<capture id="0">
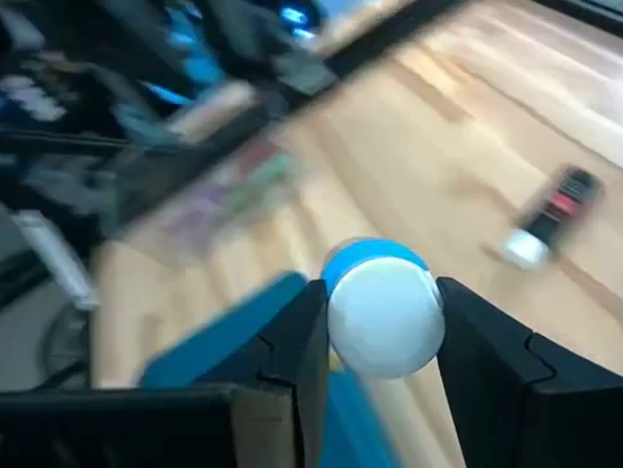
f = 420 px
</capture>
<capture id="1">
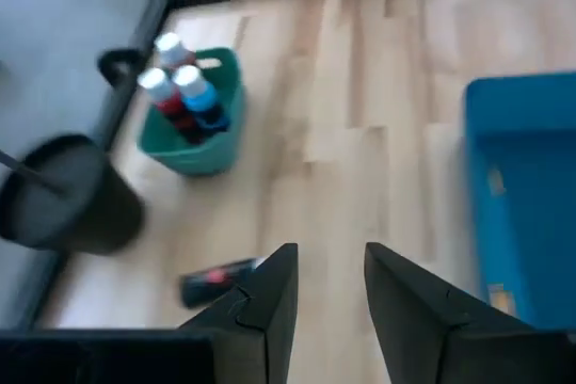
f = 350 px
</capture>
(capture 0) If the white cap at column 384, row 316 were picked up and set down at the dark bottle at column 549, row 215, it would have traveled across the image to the right.
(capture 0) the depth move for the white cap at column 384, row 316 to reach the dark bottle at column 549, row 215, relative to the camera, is farther
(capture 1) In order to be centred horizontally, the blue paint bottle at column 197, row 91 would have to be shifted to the right.
